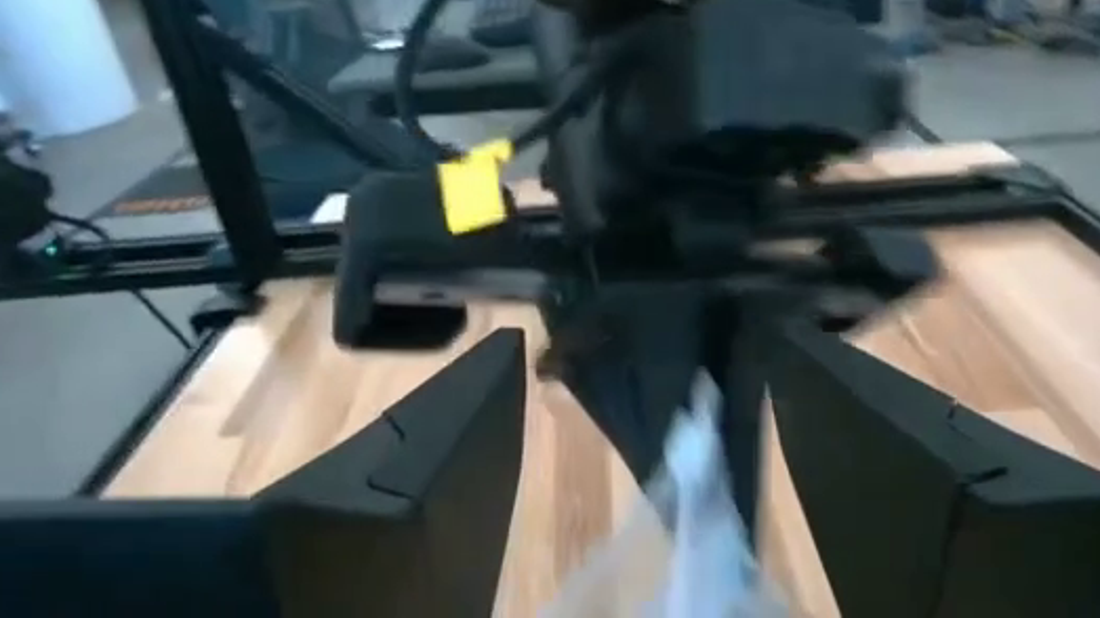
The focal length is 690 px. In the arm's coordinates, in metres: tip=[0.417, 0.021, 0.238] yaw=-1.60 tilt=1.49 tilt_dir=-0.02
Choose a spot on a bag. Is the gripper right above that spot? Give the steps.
Bag: pixel (705, 574)
Spot straight below the gripper: below the image
Error right in the image ≈ 0.011 m
Error up in the image ≈ 0.023 m
Image right, in the arm's axes = (cos(yaw), sin(yaw)) = (cos(-1.60), sin(-1.60)) = (-0.029, -1.000)
Image up, in the arm's axes = (-sin(yaw), cos(yaw)) = (1.000, -0.029)
Move = error right × image right + error up × image up = 0.011 × (-0.029, -1.000) + 0.023 × (1.000, -0.029) = (0.023, -0.012) m
Target = tip + move = (0.417, 0.021) + (0.023, -0.012) = (0.440, 0.009) m
Length of the move = √(0.023² + (-0.012)²) = 0.026 m
Lined up (within 0.02 m)? 0.026 ≥ 0.02, so no
